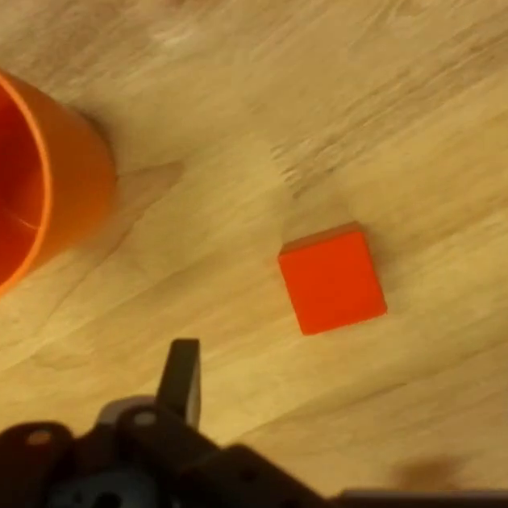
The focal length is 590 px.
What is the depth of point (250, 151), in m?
0.235
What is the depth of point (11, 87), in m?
0.157
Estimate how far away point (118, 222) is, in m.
0.248
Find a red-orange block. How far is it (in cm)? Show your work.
Position in the image: (328, 272)
Edge pixels: (316, 234), (345, 325)
Apparent size = √((345 − 316)² + (325 − 234)²) = 96 px
True size ≈ 3.5 cm
Depth = focal length × true size / apparent size = 590 × 3.5 / 96 = 21.5 cm
